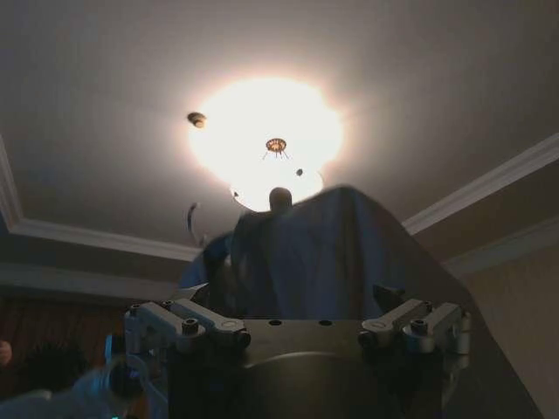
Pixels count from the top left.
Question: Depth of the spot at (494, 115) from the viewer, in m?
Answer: 2.136

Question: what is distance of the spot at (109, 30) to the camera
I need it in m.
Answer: 1.598

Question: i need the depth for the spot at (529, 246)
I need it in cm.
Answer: 326.8

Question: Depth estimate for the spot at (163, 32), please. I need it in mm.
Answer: 1614

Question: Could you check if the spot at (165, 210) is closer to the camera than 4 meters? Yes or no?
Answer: Yes.

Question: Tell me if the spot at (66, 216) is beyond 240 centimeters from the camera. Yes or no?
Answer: Yes.

